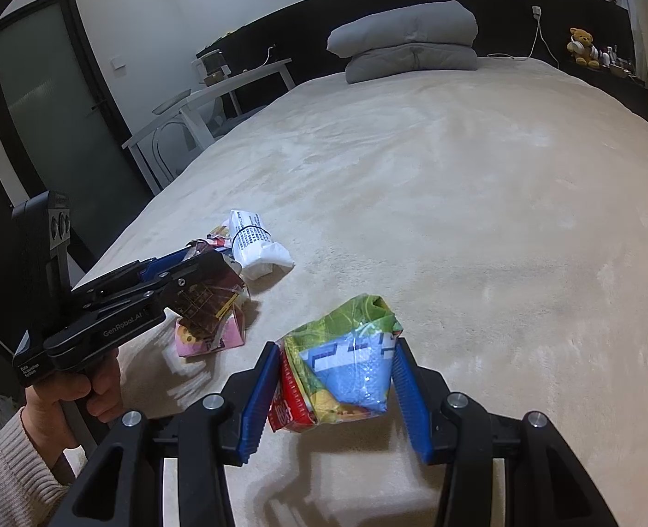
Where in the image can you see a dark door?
(60, 111)

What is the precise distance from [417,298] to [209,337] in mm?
163

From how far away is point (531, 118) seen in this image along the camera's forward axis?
0.349 metres

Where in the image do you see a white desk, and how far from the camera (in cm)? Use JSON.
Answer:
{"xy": [226, 88], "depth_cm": 106.5}

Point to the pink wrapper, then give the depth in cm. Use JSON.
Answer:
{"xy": [203, 342], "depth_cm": 21.1}

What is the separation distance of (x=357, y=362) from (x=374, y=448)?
0.070 metres

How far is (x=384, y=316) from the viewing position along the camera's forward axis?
0.107 m

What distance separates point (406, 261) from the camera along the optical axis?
213mm

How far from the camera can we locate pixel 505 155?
283 millimetres

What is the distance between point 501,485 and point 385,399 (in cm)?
8.9

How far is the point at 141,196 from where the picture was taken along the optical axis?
1.360 metres

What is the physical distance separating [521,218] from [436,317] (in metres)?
0.130

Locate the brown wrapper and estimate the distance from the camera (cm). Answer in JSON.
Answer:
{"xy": [207, 305], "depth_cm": 20.1}

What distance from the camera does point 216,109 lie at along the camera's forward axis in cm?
174.4

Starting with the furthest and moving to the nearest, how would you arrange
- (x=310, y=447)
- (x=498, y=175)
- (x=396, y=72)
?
(x=396, y=72), (x=498, y=175), (x=310, y=447)

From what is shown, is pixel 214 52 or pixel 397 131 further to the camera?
pixel 214 52

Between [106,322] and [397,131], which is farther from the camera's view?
[397,131]

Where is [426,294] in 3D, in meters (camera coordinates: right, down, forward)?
(0.072, 0.021, 0.188)

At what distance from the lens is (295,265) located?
25.7 cm

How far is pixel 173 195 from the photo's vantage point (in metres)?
0.612

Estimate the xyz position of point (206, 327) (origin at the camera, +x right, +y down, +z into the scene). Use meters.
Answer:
(-0.091, 0.048, 0.202)
